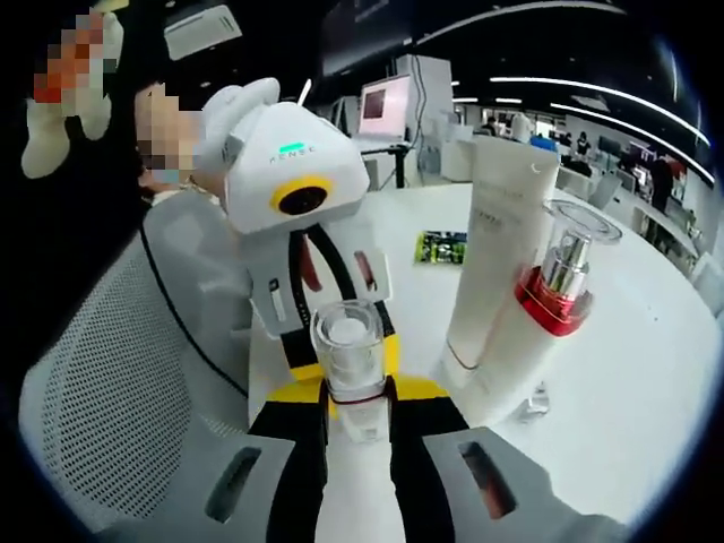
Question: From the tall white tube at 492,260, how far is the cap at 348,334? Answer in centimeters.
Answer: About 8.9 cm

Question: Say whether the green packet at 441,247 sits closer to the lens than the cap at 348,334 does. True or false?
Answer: False

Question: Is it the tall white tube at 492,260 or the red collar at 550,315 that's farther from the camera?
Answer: The tall white tube

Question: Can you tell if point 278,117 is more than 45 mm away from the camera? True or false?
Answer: True

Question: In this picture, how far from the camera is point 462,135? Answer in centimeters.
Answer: About 304.2 cm

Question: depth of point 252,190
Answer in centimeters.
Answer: About 8.7 cm

